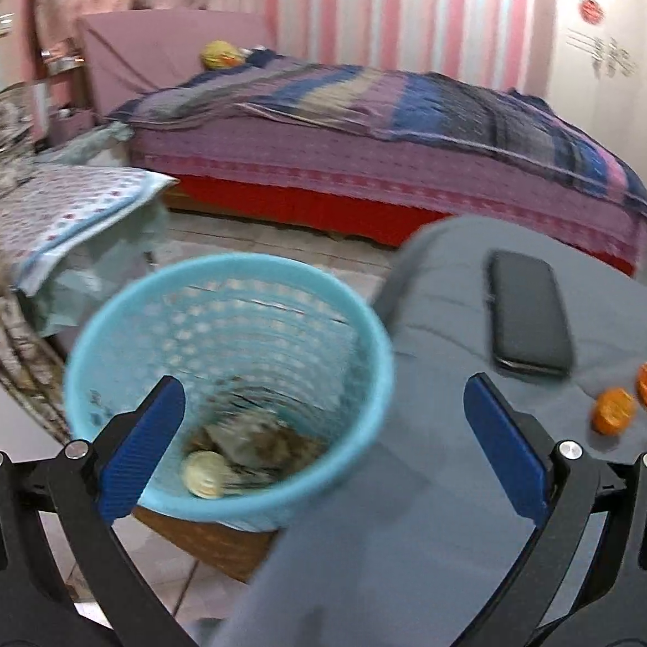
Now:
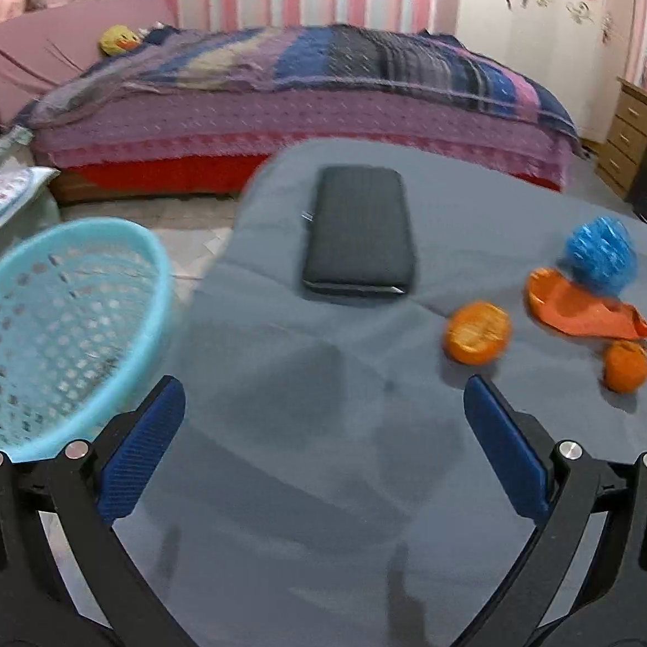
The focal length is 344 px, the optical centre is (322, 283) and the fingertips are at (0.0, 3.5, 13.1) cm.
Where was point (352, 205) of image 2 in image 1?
[523, 293]
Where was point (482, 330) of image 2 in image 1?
[618, 410]
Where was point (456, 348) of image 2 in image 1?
[603, 422]
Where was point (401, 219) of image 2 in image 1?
[558, 310]
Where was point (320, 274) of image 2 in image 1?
[510, 354]
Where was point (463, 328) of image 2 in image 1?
[606, 408]
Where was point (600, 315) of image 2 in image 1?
out of view
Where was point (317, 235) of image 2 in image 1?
[502, 317]
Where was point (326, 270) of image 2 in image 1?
[513, 351]
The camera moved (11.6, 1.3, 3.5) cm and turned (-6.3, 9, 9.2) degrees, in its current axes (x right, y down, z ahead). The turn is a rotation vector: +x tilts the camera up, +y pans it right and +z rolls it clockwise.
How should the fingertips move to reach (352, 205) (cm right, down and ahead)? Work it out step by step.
Same point in image 1: (523, 293)
Lens distortion: too large to triangulate
Depth ≈ 27.3 cm
Right of the camera = (x - centre x) * depth / focal length = (352 - 322) * 27.3 / 344 = 2.4 cm
Down from the camera = (y - centre y) * depth / focal length = (205 - 283) * 27.3 / 344 = -6.2 cm
Offset = (right, down, depth) - fingertips = (2.4, -6.2, 27.3) - (0.0, 3.5, 13.1) = (2.4, -9.7, 14.2) cm
Between the fingers? no
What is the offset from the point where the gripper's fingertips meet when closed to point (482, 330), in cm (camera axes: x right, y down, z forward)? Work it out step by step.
Same point in image 1: (618, 410)
Lens distortion: too large to triangulate
Depth ≈ 18.3 cm
Right of the camera ≈ 9.3 cm
Down from the camera ≈ 2.7 cm
Offset = (right, down, depth) - fingertips = (9.3, 2.7, 18.3) - (0.0, 3.5, 13.1) = (9.3, -0.8, 5.2) cm
Between the fingers? no
